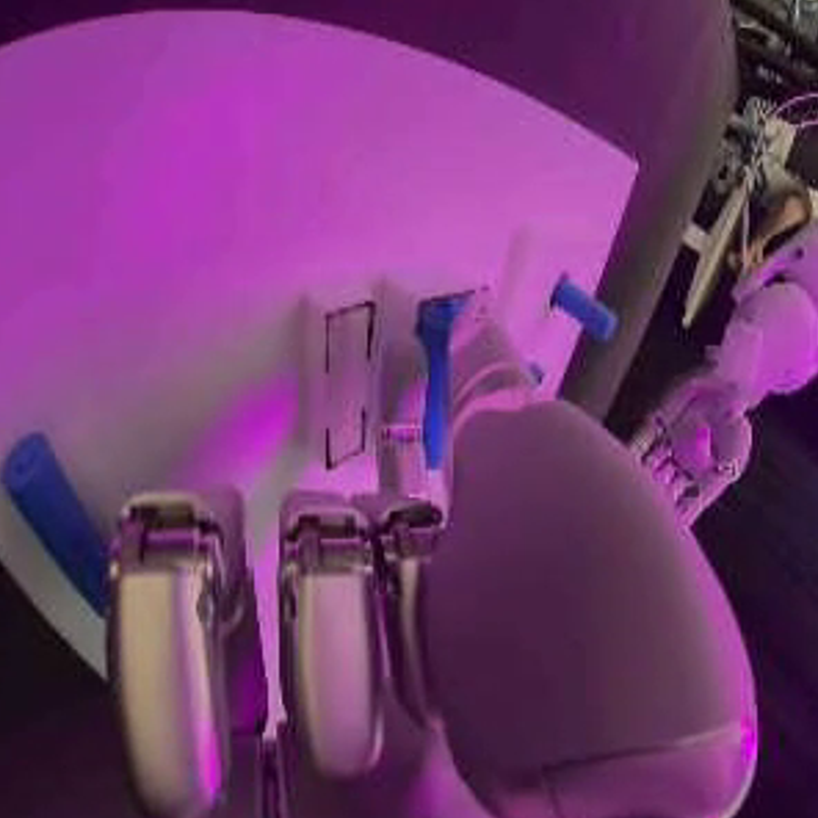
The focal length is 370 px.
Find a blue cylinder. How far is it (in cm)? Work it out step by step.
Position in the image: (598, 319)
Edges: (556, 287), (615, 334)
Span in pixels = √((615 − 556)² + (334 − 287)²) = 75 px
Real span ≈ 4.3 cm
Depth = focal length × real span ÷ span in pixels = 370 × 4.3 ÷ 75 = 21.2 cm
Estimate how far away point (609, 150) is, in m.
0.210
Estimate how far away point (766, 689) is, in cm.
87.4
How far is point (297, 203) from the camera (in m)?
0.091
